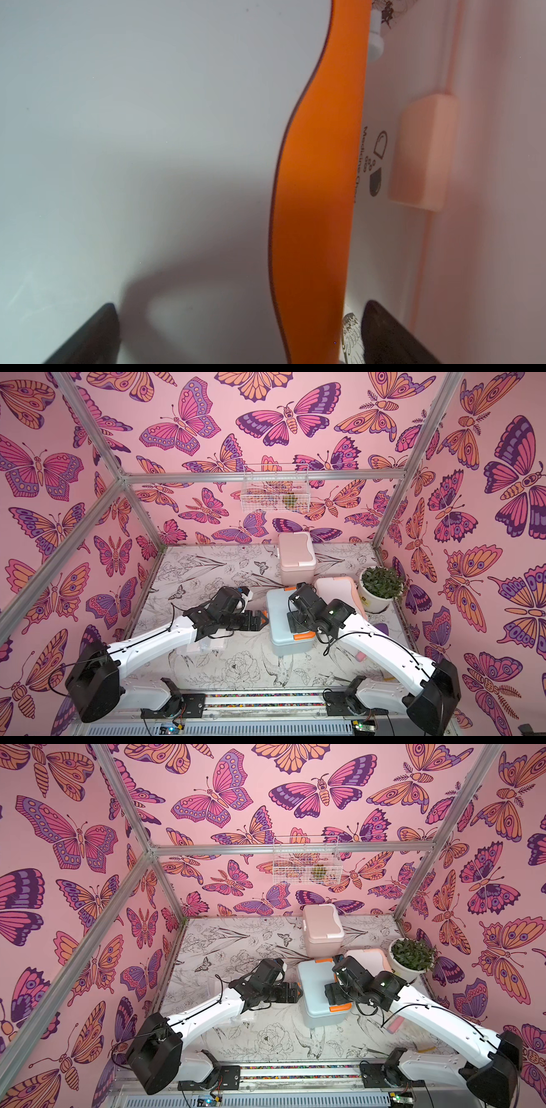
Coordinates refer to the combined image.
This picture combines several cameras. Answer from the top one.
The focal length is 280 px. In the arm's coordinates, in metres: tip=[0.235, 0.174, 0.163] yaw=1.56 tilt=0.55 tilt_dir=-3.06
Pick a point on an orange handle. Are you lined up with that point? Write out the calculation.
Orange handle: pixel (318, 132)
Where the gripper would land: (240, 319)
Offset right in the picture ~ 0.026 m
Offset up in the picture ~ 0.059 m
Picture right, in the arm's axes = (cos(yaw), sin(yaw)) = (cos(1.56), sin(1.56)) = (0.011, 1.000)
Picture up, in the arm's axes = (-sin(yaw), cos(yaw)) = (-1.000, 0.011)
Move = offset right * picture right + offset up * picture up = 0.026 * (0.011, 1.000) + 0.059 * (-1.000, 0.011) = (-0.059, 0.027) m
Goal = tip + move = (0.235, 0.174) + (-0.059, 0.027) = (0.176, 0.201) m
Length of the move = sqrt((-0.059)**2 + 0.027**2) = 0.065 m
Lined up (within 0.02 m)? 0.065 >= 0.02, so no
